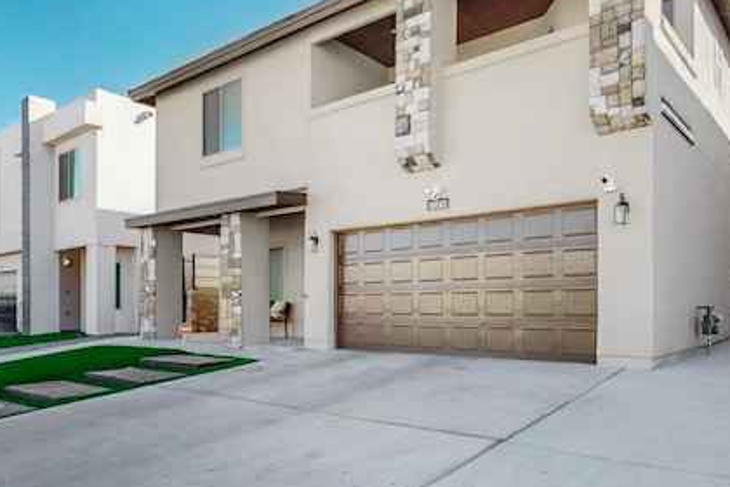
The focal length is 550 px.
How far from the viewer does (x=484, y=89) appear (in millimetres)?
8920

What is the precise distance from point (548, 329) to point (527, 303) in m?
0.50

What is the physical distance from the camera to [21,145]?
1899 centimetres

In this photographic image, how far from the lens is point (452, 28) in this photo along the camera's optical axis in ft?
31.5

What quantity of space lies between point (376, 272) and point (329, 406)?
4.46 m

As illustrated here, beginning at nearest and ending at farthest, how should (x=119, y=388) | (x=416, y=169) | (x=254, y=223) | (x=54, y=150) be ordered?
(x=119, y=388) → (x=416, y=169) → (x=254, y=223) → (x=54, y=150)

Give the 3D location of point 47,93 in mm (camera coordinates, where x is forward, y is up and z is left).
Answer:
(18831, 5241, 11090)

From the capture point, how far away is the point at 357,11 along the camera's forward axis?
34.9 feet

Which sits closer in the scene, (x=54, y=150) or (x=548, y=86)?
(x=548, y=86)

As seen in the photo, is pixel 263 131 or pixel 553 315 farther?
pixel 263 131

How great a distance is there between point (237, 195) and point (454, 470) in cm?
967

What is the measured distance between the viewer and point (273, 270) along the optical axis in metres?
13.9

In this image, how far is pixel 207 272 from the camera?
17.2 metres

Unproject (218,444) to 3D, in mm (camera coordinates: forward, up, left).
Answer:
(4885, -1807, 1327)

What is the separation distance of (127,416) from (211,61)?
9.26 metres

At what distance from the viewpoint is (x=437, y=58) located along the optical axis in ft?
30.4

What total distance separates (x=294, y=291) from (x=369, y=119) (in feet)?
16.6

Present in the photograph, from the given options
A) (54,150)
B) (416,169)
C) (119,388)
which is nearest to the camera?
(119,388)

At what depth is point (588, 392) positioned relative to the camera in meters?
6.11

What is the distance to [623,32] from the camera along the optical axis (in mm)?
7362

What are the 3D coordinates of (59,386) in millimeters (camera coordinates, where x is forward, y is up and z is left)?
(7704, -2050, 4365)

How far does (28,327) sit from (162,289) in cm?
689
